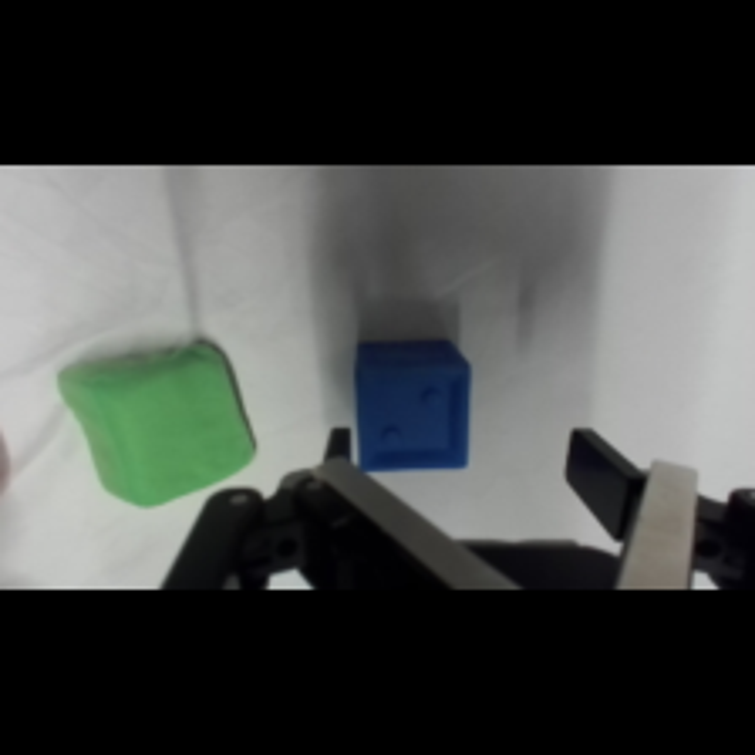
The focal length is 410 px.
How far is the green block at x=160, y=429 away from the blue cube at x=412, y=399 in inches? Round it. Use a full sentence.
The vector from the green block at x=160, y=429 to the blue cube at x=412, y=399 has a length of 5 inches.
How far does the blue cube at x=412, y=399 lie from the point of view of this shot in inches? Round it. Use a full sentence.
From the viewpoint of this photo, the blue cube at x=412, y=399 is 7 inches away.
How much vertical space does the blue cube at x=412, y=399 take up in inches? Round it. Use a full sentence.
In this pose, the height of the blue cube at x=412, y=399 is 2 inches.
